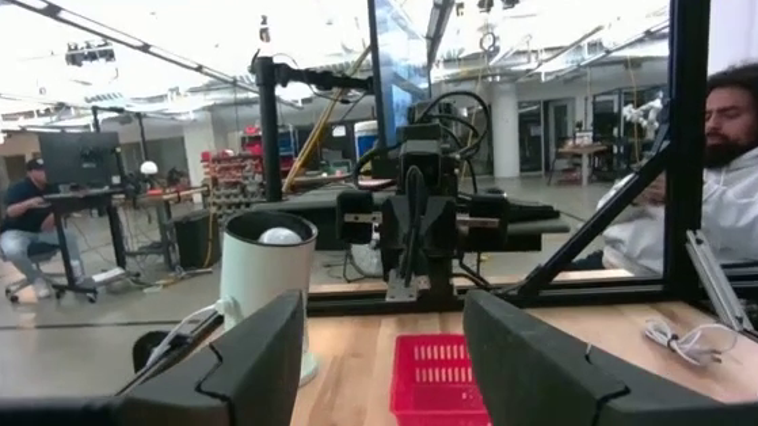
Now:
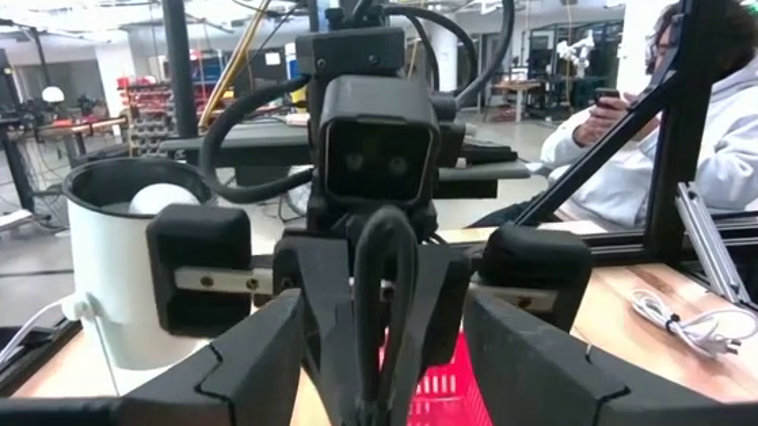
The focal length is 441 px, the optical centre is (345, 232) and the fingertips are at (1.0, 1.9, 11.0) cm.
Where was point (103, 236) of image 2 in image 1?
[247, 260]
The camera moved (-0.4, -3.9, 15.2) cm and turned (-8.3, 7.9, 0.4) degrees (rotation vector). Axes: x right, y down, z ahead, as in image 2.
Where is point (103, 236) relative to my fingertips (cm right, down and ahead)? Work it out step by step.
Match in image 1: (247, 260)
Lens distortion: small
Without the rotation = (247, 260) rotated by (8.3, -7.9, -0.4) degrees = (180, 197)
Parallax in x = 180 − 103 = 77 px
Pixels from centre = 180 − 345 = -165 px
Depth = (focal length × move right − pixels from centre × move ahead) ÷ parallax = (441 × (-0.4) − (-165) × 15.2) ÷ 77 = (-176.4 − (-2508)) ÷ 77 = 2331.6 ÷ 77 = 30.3 cm
Right of the camera ≈ -16.8 cm
Down from the camera ≈ 0.3 cm
Offset = (right, down, depth) − fingertips = (-16.8, 0.3, 30.3) − (1.0, 1.9, 11.0) = (-17.8, -1.6, 19.3) cm
If I closed now, would that point be between the fingertips? no
